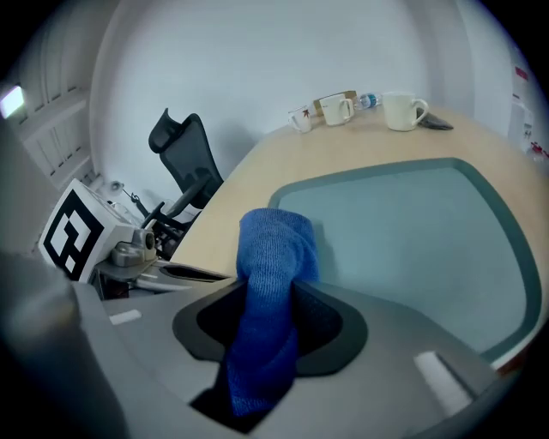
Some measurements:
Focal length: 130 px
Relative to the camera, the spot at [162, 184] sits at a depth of 1462 millimeters.
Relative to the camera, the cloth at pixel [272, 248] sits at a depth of 98 millimeters.
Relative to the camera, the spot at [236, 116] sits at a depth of 726 millimeters.
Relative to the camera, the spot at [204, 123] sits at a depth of 791 millimeters.
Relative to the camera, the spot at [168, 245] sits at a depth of 2059 millimeters.
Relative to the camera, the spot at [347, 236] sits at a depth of 124 millimeters.
